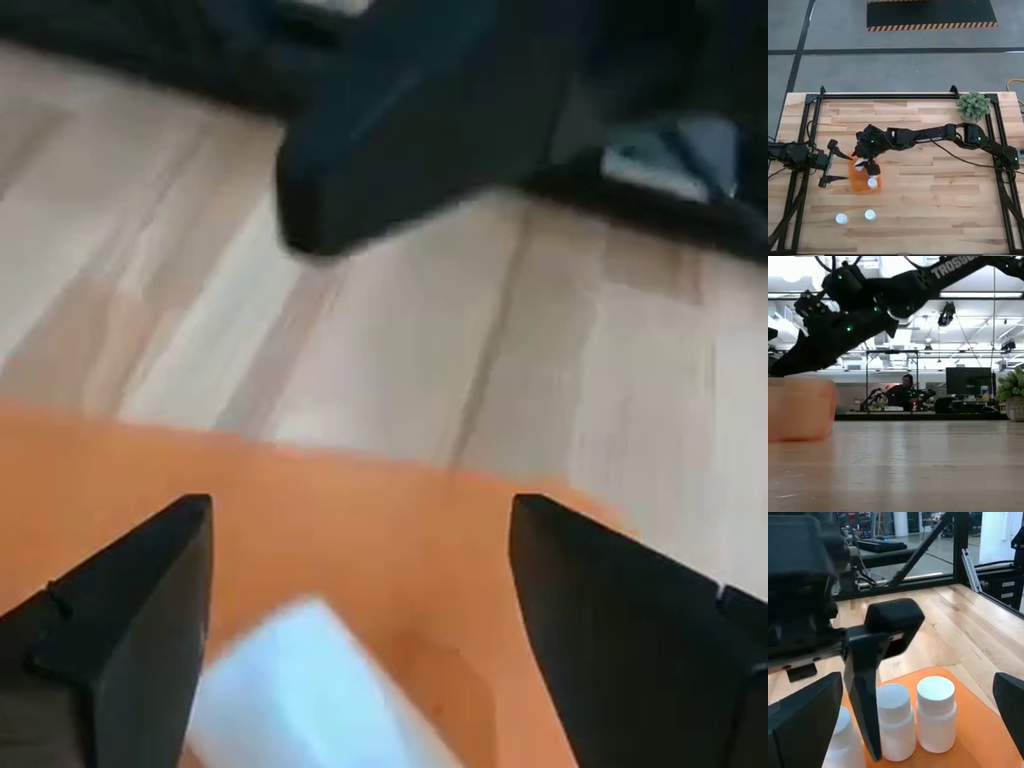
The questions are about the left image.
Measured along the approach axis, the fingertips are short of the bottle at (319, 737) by 1.2 cm.
